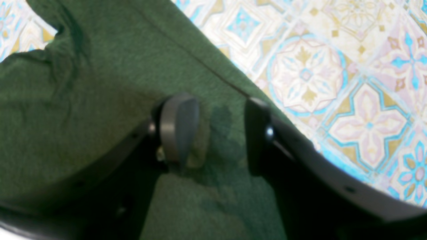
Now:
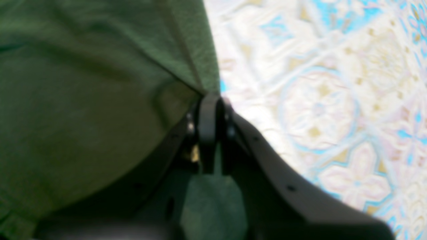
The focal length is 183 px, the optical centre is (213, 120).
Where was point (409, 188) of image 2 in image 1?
[426, 109]
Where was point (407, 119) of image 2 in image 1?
[398, 47]
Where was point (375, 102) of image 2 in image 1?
[359, 45]
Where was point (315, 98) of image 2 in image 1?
[299, 66]
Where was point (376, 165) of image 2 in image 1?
[381, 102]
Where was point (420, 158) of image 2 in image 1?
[424, 77]
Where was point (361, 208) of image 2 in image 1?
[382, 147]
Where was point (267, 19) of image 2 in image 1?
[230, 19]
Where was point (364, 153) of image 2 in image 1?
[365, 95]
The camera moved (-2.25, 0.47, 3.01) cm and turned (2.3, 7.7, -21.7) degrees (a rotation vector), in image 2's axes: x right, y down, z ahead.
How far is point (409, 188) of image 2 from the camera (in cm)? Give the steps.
Same point in image 1: (426, 109)
Lens distortion: too large to triangulate
Depth ≈ 20.4 cm
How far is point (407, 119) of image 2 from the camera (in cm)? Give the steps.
Same point in image 1: (398, 47)
Lens distortion: small
Corrected for the turn = (398, 47) rotated by (-2.3, -7.7, 21.7) degrees = (364, 123)
Shift in x = 364 - 407 = -43 px
Pixels from centre = 364 - 213 = 151 px
Depth = (focal length * move right - pixels from centre * move ahead) / shift = (183 * (-2.25) - 151 * 3.01) / (-43) = (-411.75 - 454.51) / (-43) = -866.26 / (-43) = 20.1 cm
